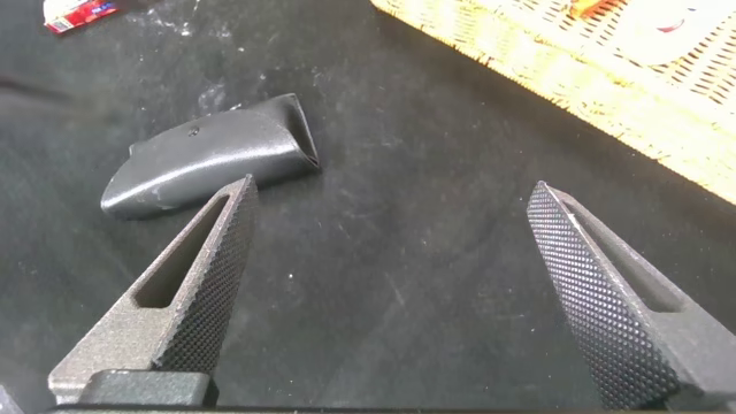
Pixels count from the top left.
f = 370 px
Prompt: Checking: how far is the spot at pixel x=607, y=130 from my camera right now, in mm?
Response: 265 mm.

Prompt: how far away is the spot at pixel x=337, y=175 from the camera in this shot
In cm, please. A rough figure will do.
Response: 30 cm.

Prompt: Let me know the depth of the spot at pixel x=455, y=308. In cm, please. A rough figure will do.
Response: 26 cm.

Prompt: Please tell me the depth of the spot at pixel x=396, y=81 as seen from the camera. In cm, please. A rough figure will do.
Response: 31 cm.

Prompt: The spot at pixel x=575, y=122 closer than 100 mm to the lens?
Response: No.

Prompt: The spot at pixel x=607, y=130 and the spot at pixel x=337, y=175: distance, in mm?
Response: 201 mm.

